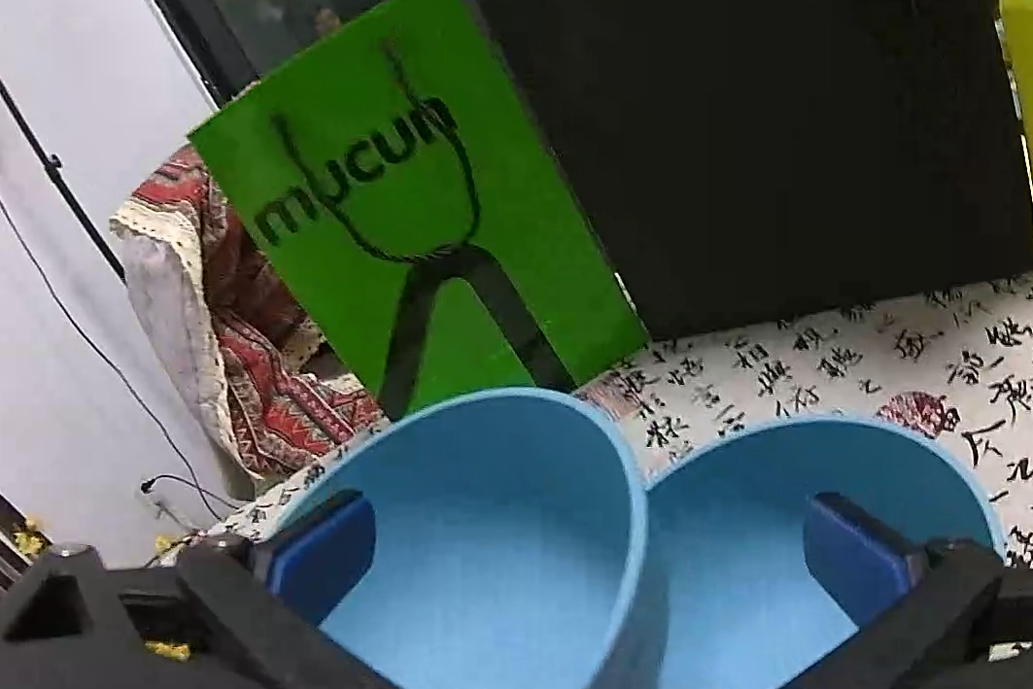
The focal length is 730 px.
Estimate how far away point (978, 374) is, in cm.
32.4
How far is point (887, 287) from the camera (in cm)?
39.5
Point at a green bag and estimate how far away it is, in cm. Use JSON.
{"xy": [388, 173], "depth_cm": 38.4}
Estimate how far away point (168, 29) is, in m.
1.44
